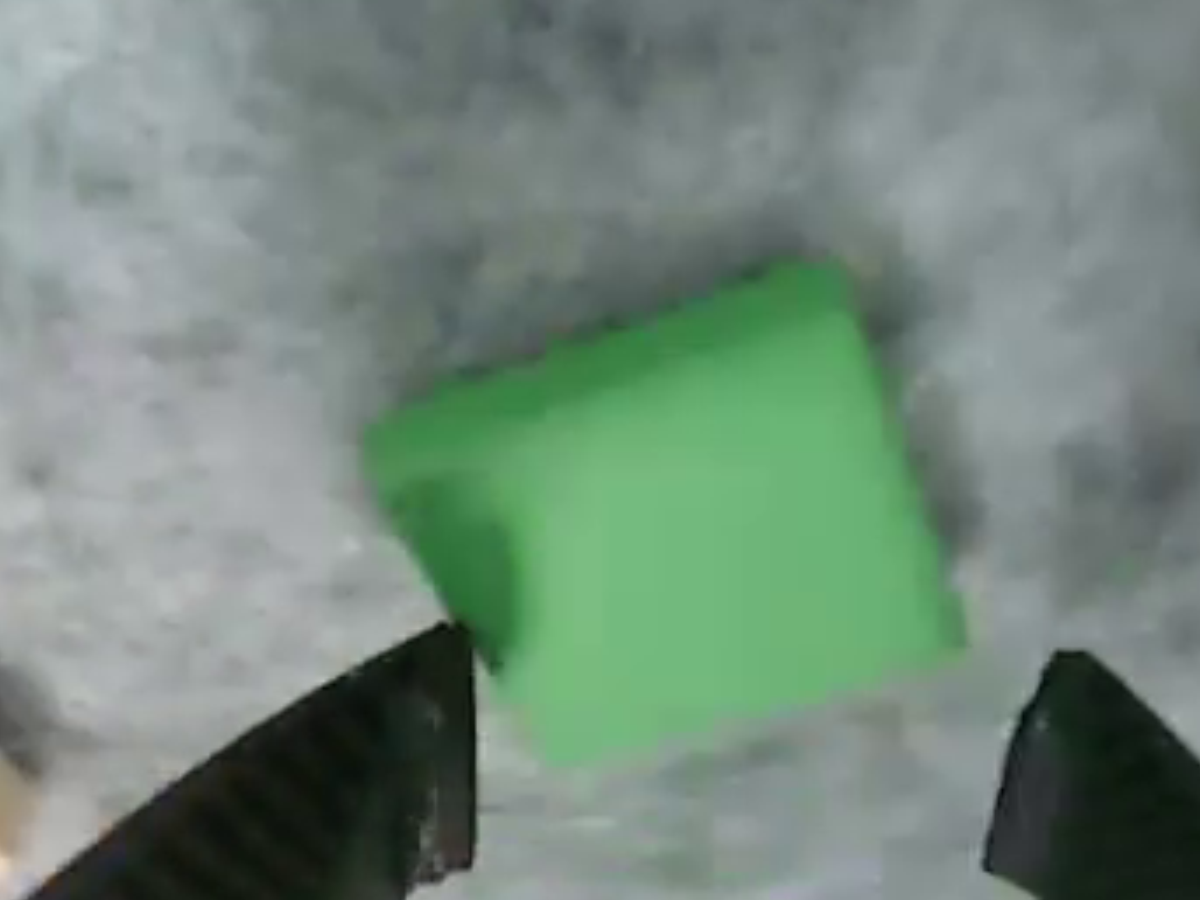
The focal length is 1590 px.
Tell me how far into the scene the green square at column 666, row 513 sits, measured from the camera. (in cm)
11.6

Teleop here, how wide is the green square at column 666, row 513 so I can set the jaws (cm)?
3.6

